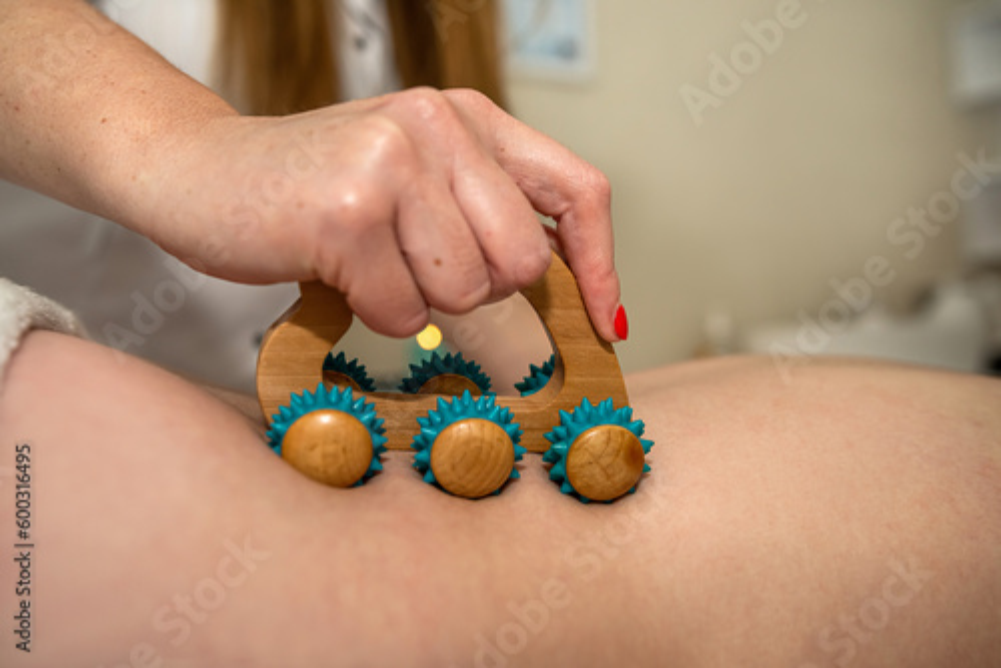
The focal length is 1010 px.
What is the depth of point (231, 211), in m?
0.294
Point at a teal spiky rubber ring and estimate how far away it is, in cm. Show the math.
Pixel: (327, 407)
Edges: (281, 407), (385, 439)
Apparent span = √((385 - 281)² + (439 - 407)²) = 109 px
Physical span ≈ 3.5 cm
Distance = focal length · physical span / apparent span = 1010 · 3.5 / 109 = 32.4 cm
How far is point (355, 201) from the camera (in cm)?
28.4
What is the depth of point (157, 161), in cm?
31.7
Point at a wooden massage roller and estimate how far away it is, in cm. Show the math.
Pixel: (453, 407)
Edges: (257, 387), (641, 423)
Apparent span = √((641 - 257)² + (423 - 387)²) = 386 px
Physical span ≈ 12.6 cm
Distance = focal length · physical span / apparent span = 1010 · 12.6 / 386 = 33.0 cm
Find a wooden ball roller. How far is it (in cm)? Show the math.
Pixel: (329, 447)
Edges: (285, 433), (371, 461)
Apparent span = √((371 - 285)² + (461 - 433)²) = 90 px
Physical span ≈ 2.8 cm
Distance = focal length · physical span / apparent span = 1010 · 2.8 / 90 = 31.4 cm
